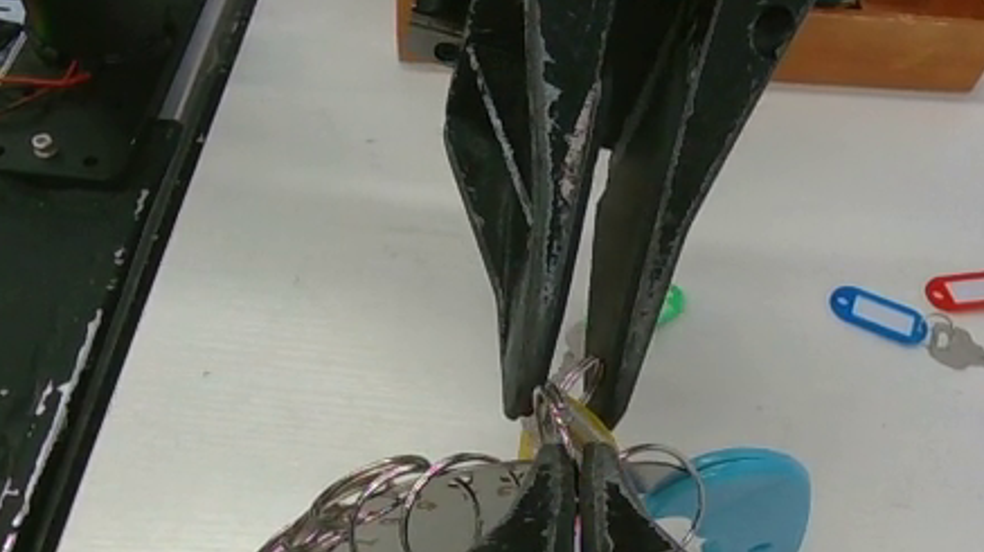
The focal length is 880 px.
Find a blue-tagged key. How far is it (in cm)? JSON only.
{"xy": [879, 316], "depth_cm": 42.3}
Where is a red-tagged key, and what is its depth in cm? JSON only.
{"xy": [976, 294], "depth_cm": 44.0}
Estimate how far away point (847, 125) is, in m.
0.504
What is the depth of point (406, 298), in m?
0.391
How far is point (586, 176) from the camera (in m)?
0.156
